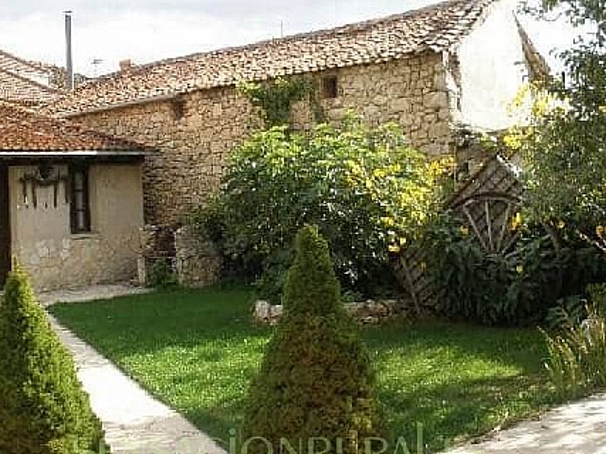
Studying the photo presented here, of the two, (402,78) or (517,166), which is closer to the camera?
(517,166)

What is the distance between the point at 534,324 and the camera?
406 inches

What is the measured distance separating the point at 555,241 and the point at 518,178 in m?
0.87

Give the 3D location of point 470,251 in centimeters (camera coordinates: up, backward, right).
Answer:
(-29, -1062, 198)

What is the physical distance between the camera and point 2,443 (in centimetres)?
423

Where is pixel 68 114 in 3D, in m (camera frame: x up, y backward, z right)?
(2.54, -19.95, -5.26)

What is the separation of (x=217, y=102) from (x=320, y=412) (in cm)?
1298

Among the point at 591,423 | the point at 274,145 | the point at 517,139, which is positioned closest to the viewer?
the point at 591,423

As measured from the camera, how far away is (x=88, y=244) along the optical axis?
52.3 feet

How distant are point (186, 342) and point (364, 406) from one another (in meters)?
5.62

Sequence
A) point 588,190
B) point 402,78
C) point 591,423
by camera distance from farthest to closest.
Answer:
point 402,78
point 588,190
point 591,423

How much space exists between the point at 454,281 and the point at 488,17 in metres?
6.39

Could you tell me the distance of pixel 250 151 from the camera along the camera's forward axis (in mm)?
12167

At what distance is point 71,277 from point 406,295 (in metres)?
6.93

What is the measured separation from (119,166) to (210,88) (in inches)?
89.2

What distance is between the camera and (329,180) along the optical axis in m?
11.0

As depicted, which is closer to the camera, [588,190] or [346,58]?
[588,190]

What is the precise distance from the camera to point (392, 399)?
717 cm

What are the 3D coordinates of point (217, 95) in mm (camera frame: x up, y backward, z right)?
(2494, -16922, -1618)

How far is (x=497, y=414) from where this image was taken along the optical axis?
647 centimetres

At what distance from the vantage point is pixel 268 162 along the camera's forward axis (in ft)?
37.9

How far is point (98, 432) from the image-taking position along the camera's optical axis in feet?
15.0

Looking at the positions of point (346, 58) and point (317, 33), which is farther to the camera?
point (317, 33)
